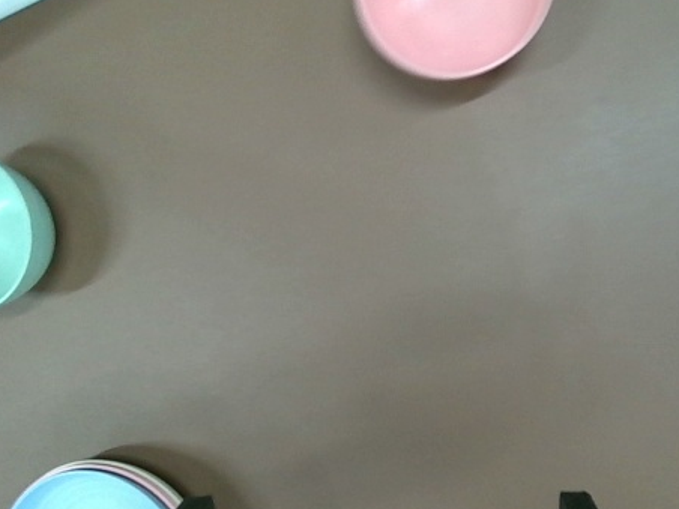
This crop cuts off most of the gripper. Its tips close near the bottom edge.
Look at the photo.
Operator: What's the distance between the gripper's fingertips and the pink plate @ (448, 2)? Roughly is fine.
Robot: Around 39 centimeters to the pink plate @ (448, 2).
